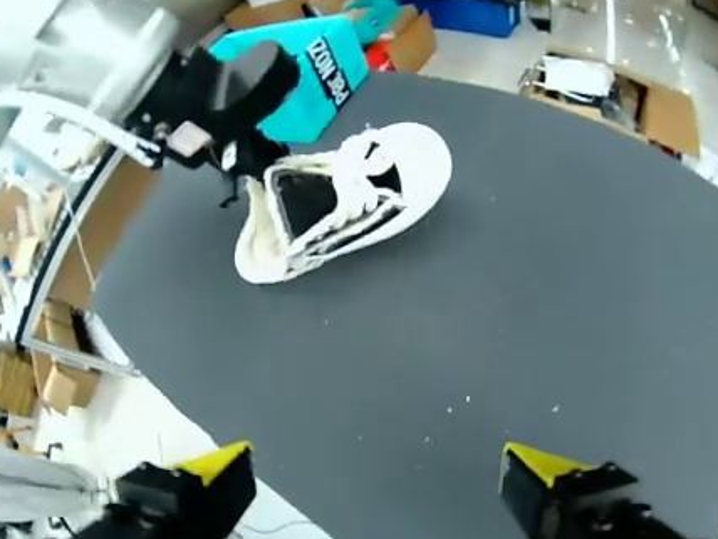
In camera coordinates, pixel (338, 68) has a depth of 546mm.
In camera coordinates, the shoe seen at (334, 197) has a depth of 313mm.
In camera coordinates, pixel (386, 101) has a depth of 581mm.
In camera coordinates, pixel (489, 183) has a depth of 446mm.
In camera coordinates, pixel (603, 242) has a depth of 366mm.
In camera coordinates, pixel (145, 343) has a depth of 511mm.
